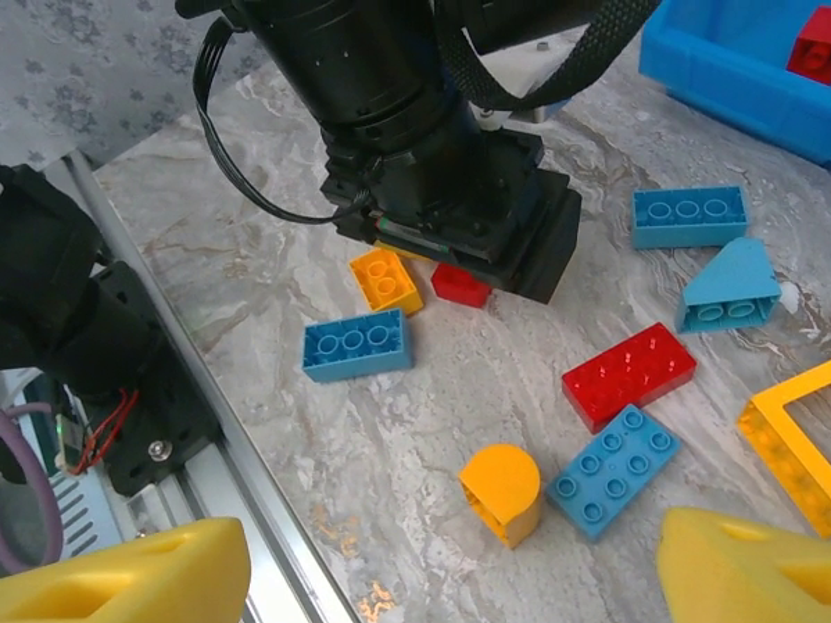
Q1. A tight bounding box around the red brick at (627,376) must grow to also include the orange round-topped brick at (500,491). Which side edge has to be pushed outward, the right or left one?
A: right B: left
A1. B

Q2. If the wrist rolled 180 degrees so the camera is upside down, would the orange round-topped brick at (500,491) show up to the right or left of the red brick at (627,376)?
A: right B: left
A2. A

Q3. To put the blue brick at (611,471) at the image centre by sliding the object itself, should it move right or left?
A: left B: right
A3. A

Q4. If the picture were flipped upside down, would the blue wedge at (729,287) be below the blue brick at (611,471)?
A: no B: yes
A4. B

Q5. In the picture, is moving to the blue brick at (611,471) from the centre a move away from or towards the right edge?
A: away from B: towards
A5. B

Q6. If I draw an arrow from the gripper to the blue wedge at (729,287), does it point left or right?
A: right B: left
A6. A

